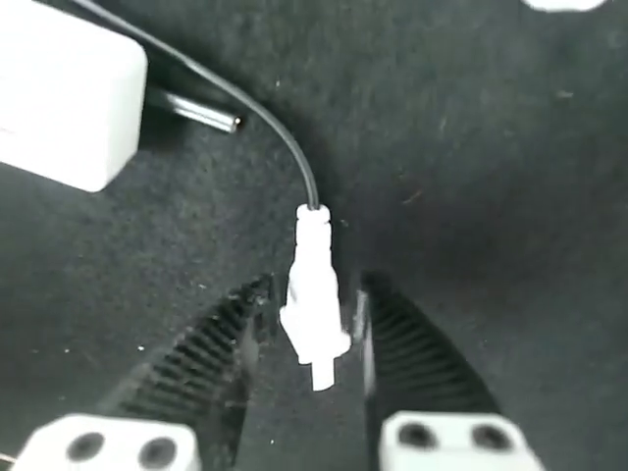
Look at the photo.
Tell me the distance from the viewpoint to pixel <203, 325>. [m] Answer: 0.107
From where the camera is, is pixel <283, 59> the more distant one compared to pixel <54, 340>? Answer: No.
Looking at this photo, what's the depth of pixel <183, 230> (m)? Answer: 0.129
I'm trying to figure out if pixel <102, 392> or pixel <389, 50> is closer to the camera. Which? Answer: pixel <389, 50>
